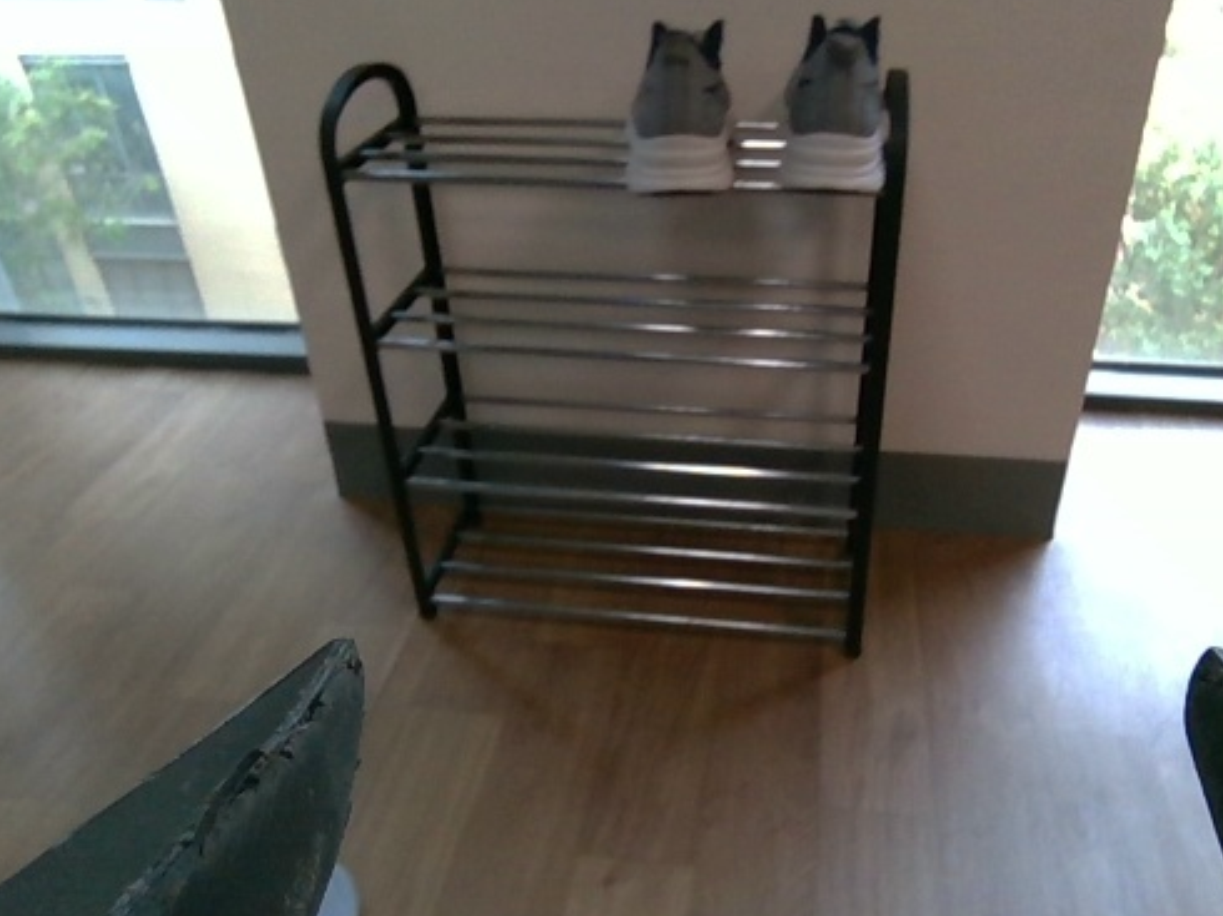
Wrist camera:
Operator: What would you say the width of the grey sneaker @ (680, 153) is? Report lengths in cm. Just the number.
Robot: 7.8
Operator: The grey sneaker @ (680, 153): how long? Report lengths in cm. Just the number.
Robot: 12.5
